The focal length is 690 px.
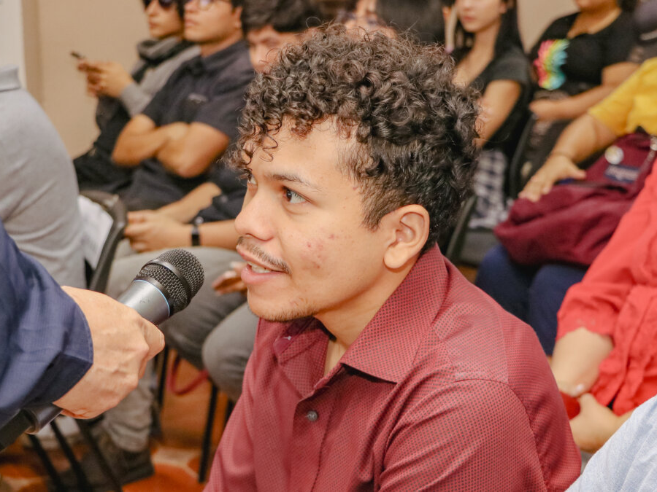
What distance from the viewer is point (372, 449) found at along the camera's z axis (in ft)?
3.45

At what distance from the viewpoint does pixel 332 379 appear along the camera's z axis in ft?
3.63

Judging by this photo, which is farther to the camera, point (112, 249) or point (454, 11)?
point (454, 11)

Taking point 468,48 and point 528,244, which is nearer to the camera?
point 528,244

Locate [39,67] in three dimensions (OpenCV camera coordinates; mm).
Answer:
(-1896, -1175, 4511)

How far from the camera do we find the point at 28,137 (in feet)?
6.85

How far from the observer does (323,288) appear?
3.75 ft

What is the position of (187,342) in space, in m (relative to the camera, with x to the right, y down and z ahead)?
(-0.49, 0.33, 2.38)

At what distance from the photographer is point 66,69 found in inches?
180

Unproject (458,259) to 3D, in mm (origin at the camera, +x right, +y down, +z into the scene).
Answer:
(427, 43, 2281)

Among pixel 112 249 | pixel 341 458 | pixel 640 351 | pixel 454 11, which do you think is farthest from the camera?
pixel 454 11

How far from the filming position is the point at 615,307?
1.76 metres

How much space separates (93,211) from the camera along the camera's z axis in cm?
227

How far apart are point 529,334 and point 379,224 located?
306mm

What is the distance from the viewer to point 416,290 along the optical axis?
1.13 meters

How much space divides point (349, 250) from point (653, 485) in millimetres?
539

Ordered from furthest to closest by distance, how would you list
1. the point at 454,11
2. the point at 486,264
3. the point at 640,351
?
1. the point at 454,11
2. the point at 486,264
3. the point at 640,351

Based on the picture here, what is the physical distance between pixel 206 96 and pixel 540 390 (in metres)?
2.23

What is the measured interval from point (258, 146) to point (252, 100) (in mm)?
122

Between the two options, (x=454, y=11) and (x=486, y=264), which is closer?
(x=486, y=264)

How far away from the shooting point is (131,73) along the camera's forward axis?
377 centimetres

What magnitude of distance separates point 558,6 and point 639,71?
63.9 inches

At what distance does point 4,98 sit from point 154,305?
140 cm
